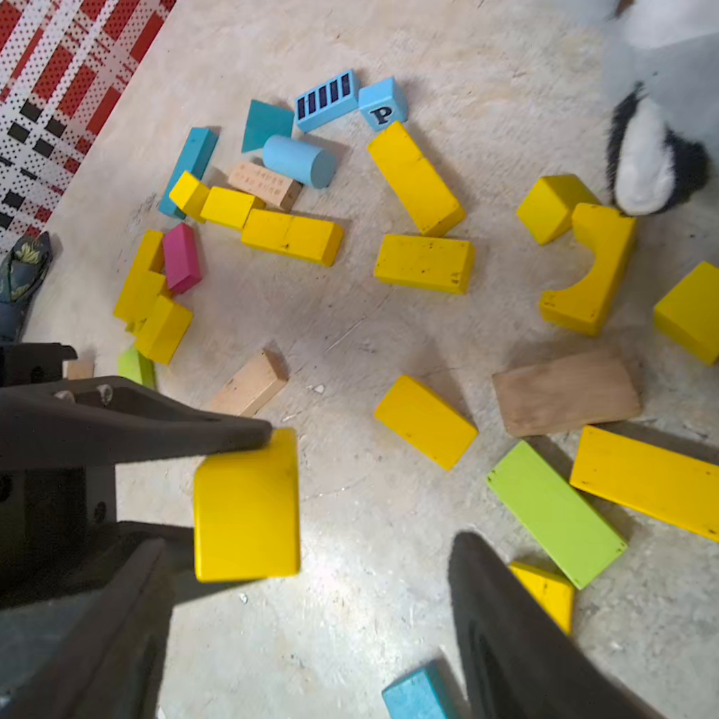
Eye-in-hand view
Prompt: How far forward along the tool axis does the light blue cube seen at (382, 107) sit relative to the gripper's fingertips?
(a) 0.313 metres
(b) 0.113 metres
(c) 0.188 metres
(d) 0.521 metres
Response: a

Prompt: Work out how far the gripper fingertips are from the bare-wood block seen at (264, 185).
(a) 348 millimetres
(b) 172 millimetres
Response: a

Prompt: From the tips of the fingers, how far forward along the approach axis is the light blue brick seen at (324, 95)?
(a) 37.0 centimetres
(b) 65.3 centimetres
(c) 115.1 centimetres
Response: a

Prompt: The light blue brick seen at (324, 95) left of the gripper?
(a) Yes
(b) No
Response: b

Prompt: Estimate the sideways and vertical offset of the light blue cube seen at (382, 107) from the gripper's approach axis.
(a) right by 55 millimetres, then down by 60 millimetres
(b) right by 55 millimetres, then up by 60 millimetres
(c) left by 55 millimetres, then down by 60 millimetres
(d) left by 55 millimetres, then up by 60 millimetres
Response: b

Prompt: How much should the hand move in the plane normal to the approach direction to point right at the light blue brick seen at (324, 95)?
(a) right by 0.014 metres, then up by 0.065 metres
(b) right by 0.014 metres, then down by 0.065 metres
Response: a

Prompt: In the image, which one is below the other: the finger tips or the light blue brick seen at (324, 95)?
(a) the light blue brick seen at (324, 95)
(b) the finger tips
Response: b

